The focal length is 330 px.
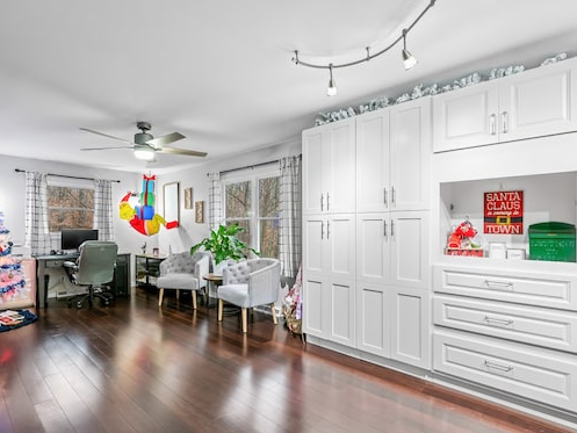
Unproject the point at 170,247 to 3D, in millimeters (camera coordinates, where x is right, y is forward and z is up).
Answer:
(-2481, 6627, -654)

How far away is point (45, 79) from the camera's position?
2.55m

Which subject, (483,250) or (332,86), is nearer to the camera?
(332,86)

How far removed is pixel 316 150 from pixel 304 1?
1828 millimetres

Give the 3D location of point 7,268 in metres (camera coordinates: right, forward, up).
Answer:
(-3.85, 4.14, -0.71)

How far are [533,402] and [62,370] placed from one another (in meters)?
3.72

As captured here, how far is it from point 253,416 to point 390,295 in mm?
1562

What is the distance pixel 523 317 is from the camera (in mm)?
2499

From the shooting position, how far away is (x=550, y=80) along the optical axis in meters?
2.42

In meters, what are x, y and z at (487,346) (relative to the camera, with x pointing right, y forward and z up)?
(1.47, 2.61, -0.98)

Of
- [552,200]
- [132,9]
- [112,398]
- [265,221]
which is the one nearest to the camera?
[132,9]

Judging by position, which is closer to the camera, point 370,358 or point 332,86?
point 332,86

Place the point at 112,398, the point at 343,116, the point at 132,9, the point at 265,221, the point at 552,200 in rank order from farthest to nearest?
1. the point at 265,221
2. the point at 343,116
3. the point at 552,200
4. the point at 112,398
5. the point at 132,9

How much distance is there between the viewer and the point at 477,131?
2.70 m

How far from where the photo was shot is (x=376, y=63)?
257 centimetres

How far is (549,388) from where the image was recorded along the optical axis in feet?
7.79

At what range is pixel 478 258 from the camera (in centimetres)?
273

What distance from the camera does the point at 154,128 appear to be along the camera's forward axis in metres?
3.95

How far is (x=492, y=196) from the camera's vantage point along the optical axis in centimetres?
300

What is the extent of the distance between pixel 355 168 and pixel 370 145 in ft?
0.84

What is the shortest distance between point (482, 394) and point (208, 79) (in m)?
3.28

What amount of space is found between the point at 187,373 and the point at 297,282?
5.66 feet

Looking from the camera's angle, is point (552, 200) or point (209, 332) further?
point (209, 332)
